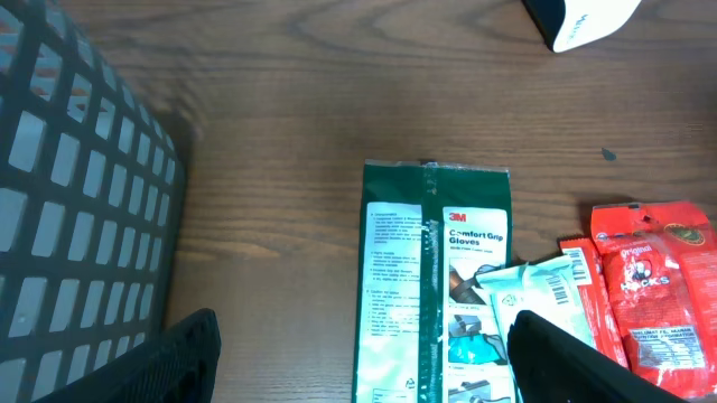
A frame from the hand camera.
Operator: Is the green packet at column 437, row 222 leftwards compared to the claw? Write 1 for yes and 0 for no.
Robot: 0
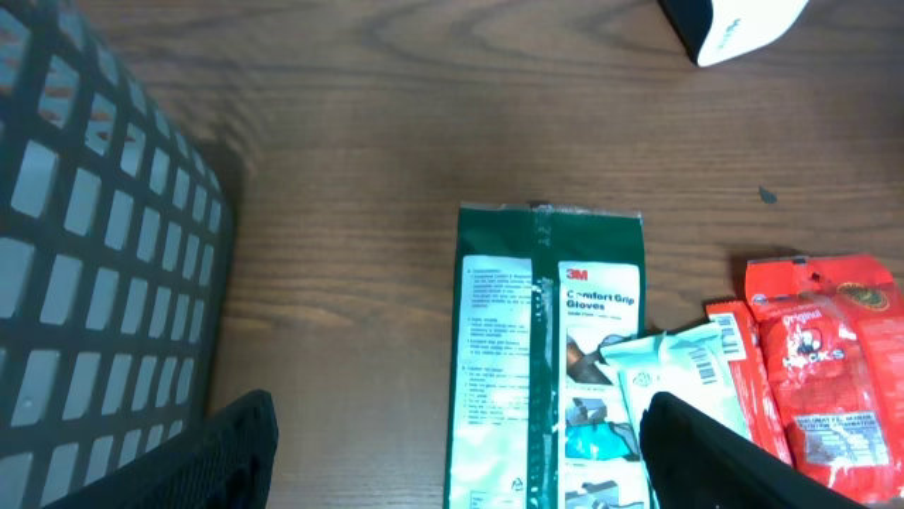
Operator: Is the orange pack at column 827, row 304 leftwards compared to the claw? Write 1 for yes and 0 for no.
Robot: 0
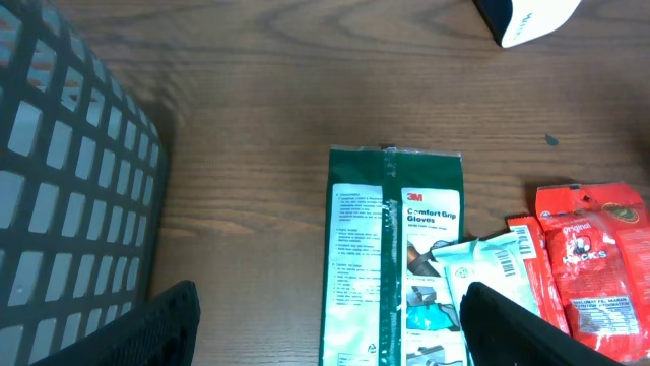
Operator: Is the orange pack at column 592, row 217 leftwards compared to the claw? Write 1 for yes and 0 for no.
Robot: 0
